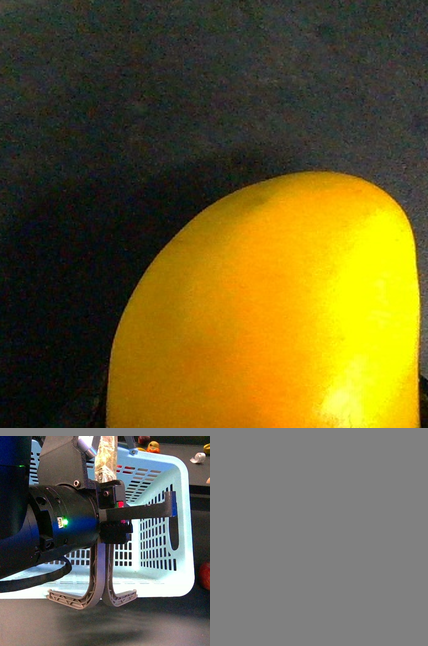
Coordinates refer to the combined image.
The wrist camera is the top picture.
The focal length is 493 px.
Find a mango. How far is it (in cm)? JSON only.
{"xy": [265, 376], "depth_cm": 6.7}
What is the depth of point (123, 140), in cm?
14.2
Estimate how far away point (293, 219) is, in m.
0.076
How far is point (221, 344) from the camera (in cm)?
6.9
